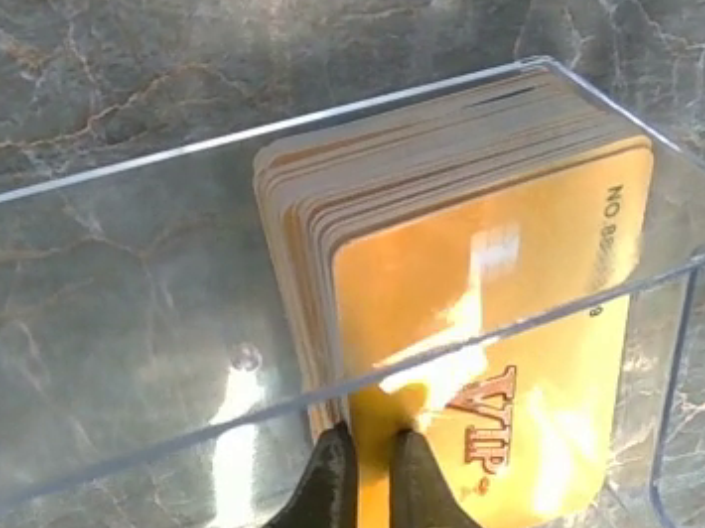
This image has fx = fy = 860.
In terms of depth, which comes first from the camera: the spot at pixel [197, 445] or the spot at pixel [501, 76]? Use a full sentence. In the comparison between the spot at pixel [197, 445] and the spot at pixel [501, 76], the closer to the camera is the spot at pixel [501, 76].
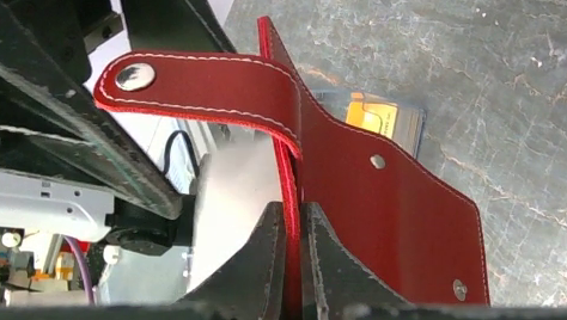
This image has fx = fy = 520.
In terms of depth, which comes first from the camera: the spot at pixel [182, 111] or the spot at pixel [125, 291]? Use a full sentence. In the comparison between the spot at pixel [182, 111] and the spot at pixel [125, 291], the closer to the camera is the spot at pixel [182, 111].
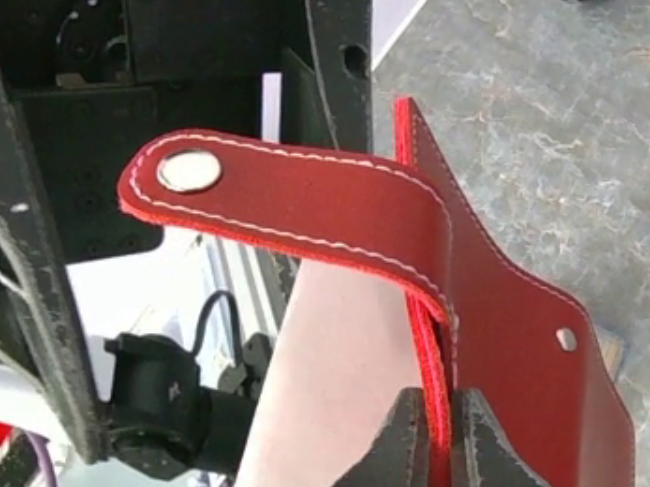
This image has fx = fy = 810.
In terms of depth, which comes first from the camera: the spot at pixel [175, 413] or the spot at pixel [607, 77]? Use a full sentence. In the comparison between the spot at pixel [175, 413] and the spot at pixel [607, 77], the closer to the camera is the spot at pixel [607, 77].
